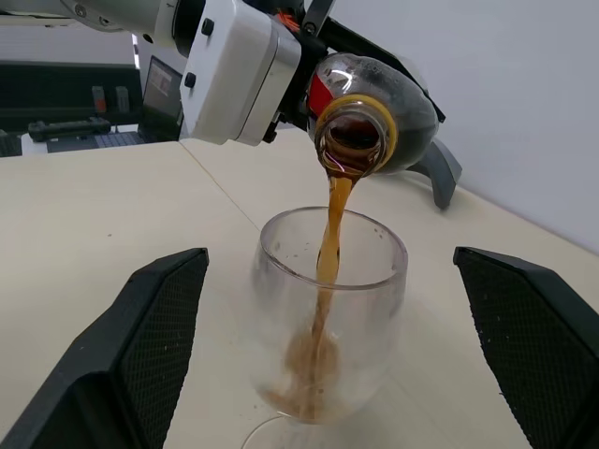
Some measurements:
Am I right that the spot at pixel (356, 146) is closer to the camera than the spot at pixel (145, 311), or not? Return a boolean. false
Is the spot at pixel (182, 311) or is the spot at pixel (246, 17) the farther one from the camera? the spot at pixel (246, 17)
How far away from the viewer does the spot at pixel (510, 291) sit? around 7.8 centimetres
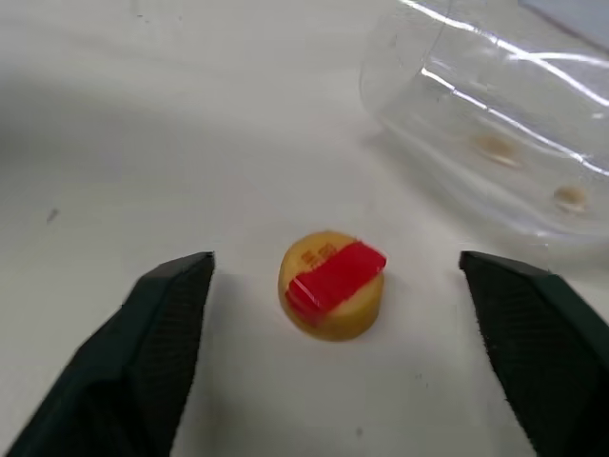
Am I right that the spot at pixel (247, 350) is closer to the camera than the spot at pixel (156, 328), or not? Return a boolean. false
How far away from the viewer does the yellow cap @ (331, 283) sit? around 10.1 centimetres
